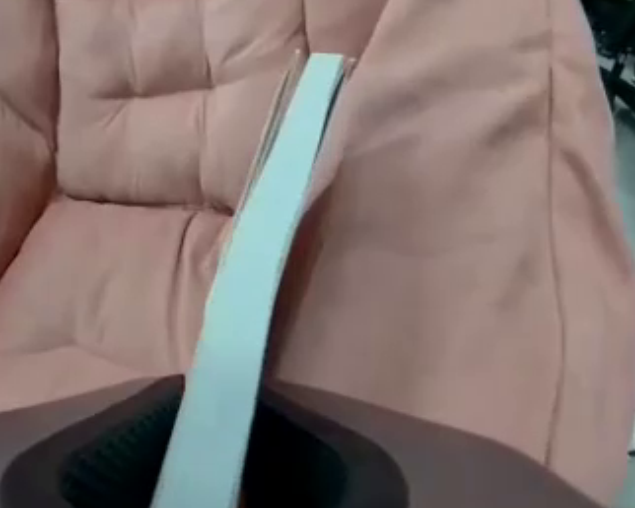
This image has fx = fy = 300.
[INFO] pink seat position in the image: (121, 75)
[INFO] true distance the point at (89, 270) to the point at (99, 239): 41 mm
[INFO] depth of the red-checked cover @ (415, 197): no red-checked cover visible
